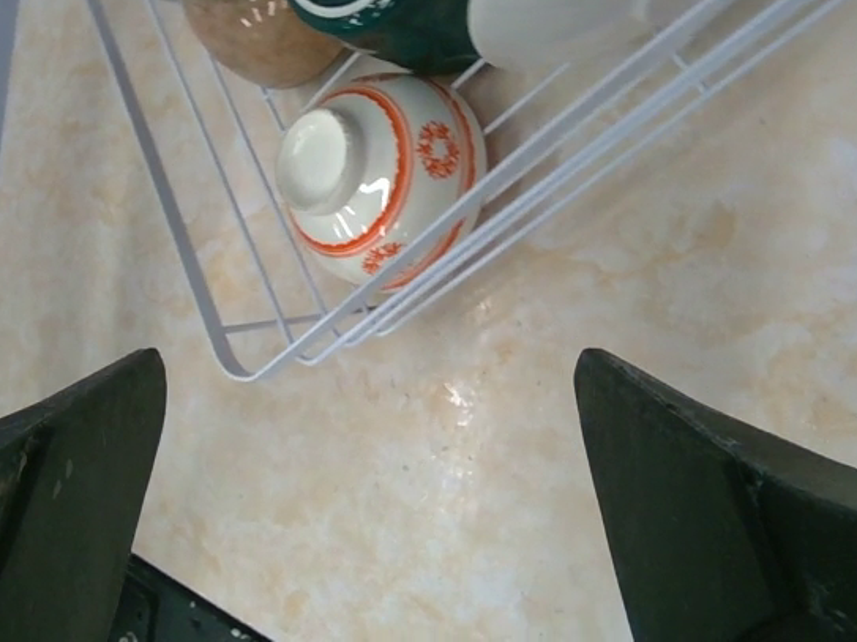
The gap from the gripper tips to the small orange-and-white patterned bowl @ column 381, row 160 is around 6.7 in.
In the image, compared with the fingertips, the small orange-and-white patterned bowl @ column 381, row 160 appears higher.
